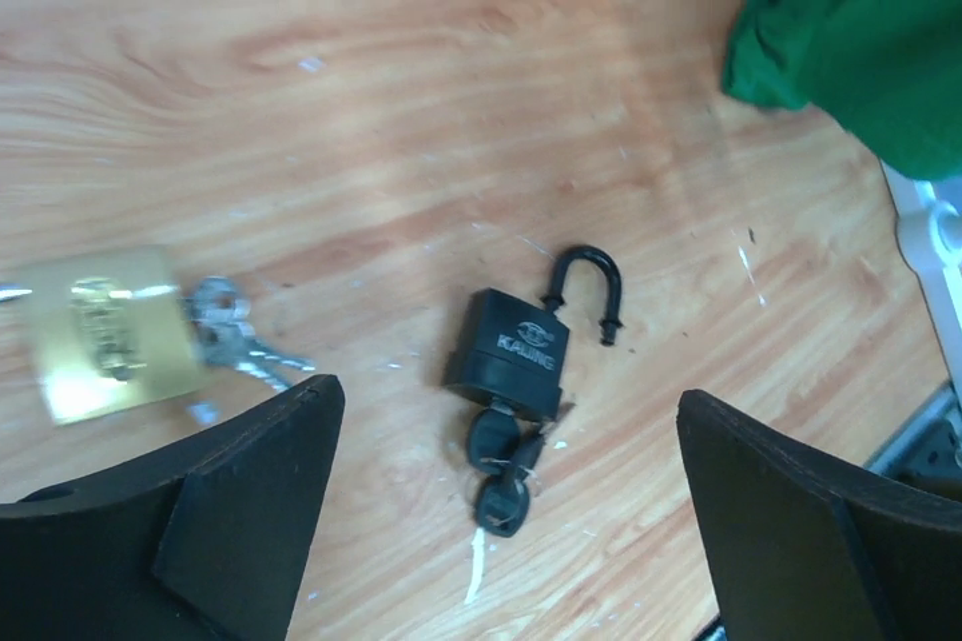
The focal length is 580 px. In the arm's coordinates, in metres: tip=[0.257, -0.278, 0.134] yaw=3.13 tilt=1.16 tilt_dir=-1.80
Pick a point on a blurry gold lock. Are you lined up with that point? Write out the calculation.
Blurry gold lock: at (108, 335)
Going straight down, the gripper lands at: (382, 423)
Gap right in the image ≈ -0.103 m
Gap up in the image ≈ 0.023 m
Image right, in the arm's axes = (cos(yaw), sin(yaw)) = (cos(3.13), sin(3.13)) = (-1.000, 0.012)
Image up, in the arm's axes = (-sin(yaw), cos(yaw)) = (-0.012, -1.000)
Move = gap right × image right + gap up × image up = -0.103 × (-1.000, 0.012) + 0.023 × (-0.012, -1.000) = (0.103, -0.024) m
Goal = tip + move = (0.257, -0.278) + (0.103, -0.024) = (0.360, -0.302) m
Distance to move = √(0.103² + (-0.024)²) = 0.106 m
Lined up (within 0.02 m)? 0.106 ≥ 0.02, so no
